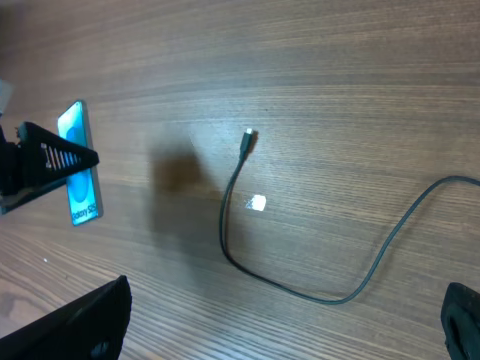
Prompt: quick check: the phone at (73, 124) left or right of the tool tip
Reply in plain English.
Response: Compared with the jaws, the phone at (73, 124) is off to the left.

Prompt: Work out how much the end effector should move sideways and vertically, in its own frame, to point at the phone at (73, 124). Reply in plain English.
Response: In the gripper frame, pointing the fingers straight at the phone at (73, 124) calls for a shift of 0.260 meters left and 0.030 meters down.

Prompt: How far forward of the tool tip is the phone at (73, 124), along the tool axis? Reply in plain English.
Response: Along the gripper's pointing direction, the phone at (73, 124) lies ahead of the fingertips by 0.308 meters.

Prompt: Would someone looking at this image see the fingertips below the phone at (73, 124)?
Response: Yes.

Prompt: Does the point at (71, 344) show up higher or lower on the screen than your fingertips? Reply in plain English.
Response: In the picture, the point at (71, 344) appears lower than the fingertips.

